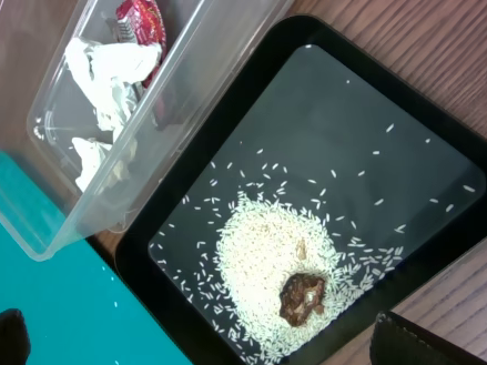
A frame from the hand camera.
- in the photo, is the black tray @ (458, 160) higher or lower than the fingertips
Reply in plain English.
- The black tray @ (458, 160) is higher in the photo.
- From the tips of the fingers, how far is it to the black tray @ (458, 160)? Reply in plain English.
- Distance is 235mm.
